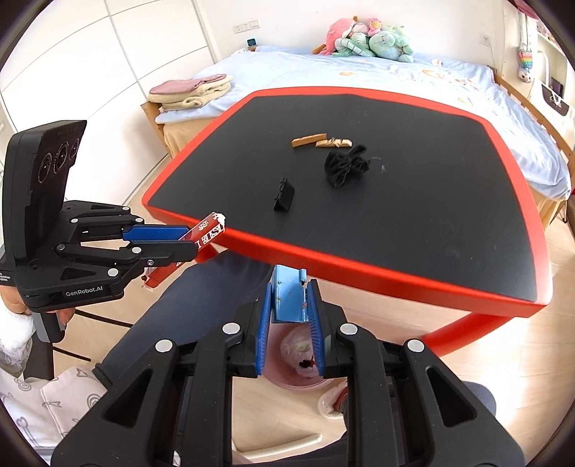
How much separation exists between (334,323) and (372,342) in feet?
0.064

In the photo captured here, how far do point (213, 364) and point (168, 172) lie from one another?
1.476 feet

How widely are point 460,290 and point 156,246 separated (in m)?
0.276

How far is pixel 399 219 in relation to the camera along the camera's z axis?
235 millimetres

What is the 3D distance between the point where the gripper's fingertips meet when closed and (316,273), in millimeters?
124

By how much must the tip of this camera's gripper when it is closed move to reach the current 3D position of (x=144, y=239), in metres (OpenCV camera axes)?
(-0.116, -0.031, 0.023)

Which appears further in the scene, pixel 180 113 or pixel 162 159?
pixel 162 159

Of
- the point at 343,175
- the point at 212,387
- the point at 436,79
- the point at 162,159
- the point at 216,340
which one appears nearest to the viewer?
the point at 212,387

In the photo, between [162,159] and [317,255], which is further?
[162,159]

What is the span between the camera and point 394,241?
0.723ft

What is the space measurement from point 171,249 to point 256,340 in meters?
0.104

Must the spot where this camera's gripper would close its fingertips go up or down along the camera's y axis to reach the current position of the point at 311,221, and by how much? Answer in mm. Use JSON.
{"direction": "up", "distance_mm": 50}

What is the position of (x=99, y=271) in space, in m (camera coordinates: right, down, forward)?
(-0.111, 0.023, 0.094)

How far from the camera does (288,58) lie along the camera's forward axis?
105.7 cm

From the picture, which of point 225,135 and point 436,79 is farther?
point 436,79

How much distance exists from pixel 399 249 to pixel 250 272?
1.109ft

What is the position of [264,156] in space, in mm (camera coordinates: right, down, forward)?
(-38, -129, 357)

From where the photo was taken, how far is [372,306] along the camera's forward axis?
2.020 ft

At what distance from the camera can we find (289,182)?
30.6cm

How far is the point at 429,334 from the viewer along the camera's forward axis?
47.9 centimetres

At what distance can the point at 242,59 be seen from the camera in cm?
106.7

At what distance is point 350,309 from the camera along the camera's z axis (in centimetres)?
62.6

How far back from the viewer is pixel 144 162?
131.1 cm

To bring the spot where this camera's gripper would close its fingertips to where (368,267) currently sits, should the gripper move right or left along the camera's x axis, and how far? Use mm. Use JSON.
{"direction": "right", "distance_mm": 80}

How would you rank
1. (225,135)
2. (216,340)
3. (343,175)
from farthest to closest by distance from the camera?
(225,135)
(343,175)
(216,340)

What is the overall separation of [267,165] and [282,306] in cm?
27.5

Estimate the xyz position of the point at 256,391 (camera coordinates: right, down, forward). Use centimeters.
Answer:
(-9.1, 46.8, 52.9)
